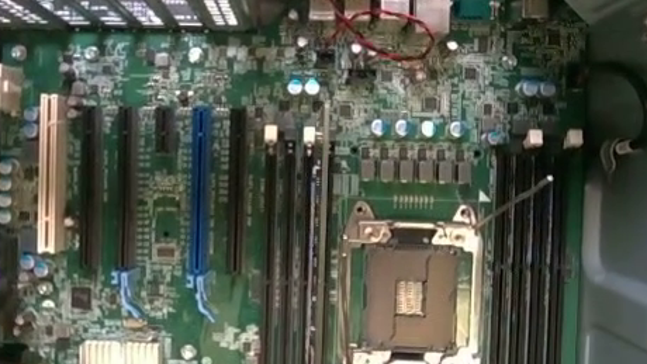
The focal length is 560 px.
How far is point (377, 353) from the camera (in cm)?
30.5
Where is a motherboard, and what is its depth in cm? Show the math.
Location: (238, 211)
Edges: (19, 260), (579, 228)
Span in the image = √((579 − 19)² + (260 − 228)²) = 561 px
Actual span ≈ 30.8 cm
Depth = focal length × actual span / span in the image = 560 × 30.8 / 561 = 30.7 cm
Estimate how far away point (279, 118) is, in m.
0.307
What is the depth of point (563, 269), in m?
0.298
